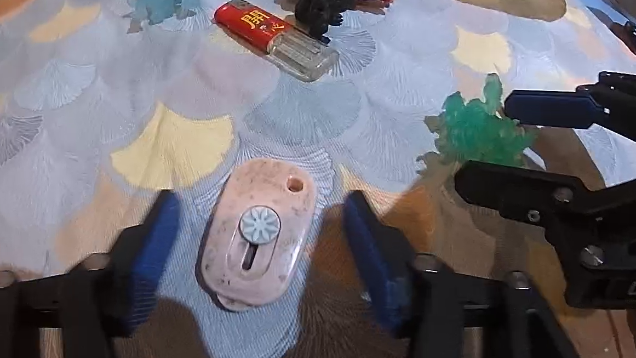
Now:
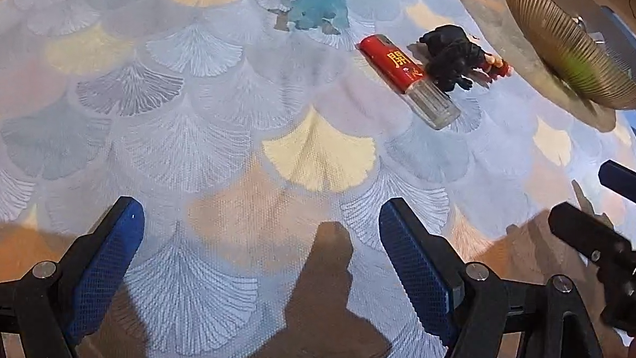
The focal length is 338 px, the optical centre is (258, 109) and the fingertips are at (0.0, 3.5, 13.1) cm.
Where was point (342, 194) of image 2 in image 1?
[194, 187]
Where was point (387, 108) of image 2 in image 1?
[247, 77]
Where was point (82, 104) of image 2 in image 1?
out of view
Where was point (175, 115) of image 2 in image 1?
[34, 153]
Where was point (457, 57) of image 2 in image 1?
out of view
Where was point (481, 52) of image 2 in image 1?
out of view
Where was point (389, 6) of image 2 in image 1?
out of view
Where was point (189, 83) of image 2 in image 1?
[47, 117]
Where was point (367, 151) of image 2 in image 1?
[223, 131]
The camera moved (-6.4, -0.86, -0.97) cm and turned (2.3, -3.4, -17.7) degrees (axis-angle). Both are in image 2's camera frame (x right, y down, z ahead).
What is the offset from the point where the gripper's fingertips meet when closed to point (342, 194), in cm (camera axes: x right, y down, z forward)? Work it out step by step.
Match in image 1: (194, 187)
Lens distortion: small
Corrected for the turn = (194, 187) rotated by (-2.3, 3.4, 17.7) degrees = (191, 180)
Parallax in x = 191 - 342 = -151 px
Pixels from centre = 191 - 258 = -67 px
Depth = (focal length * move right - pixels from centre * move ahead) / parallax = (338 * (-6.4) - (-67) * (-0.97)) / (-151) = (-2163.2 - 64.99) / (-151) = -2228.19 / (-151) = 14.8 cm
Right of the camera ~ 3.9 cm
Down from the camera ~ 3.9 cm
Offset = (right, down, depth) - fingertips = (3.9, 3.9, 14.8) - (0.0, 3.5, 13.1) = (3.9, 0.4, 1.7) cm
Between the fingers? maybe
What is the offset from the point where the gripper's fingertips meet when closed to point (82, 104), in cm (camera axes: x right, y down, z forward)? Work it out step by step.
Match in image 1: out of view, so can't triangulate
Depth by eye ~ 15.1 cm
Right of the camera ~ -8.7 cm
Down from the camera ~ -0.2 cm
Offset = (right, down, depth) - fingertips = (-8.7, -0.2, 15.1) - (0.0, 3.5, 13.1) = (-8.7, -3.7, 2.0) cm
Between the fingers? no
